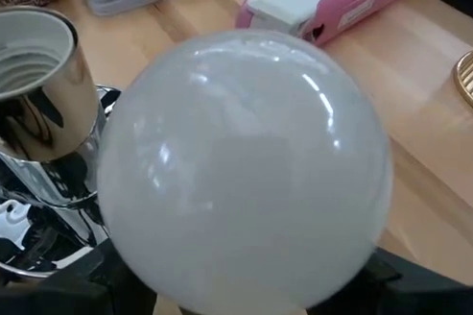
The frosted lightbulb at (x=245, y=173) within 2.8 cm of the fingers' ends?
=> no
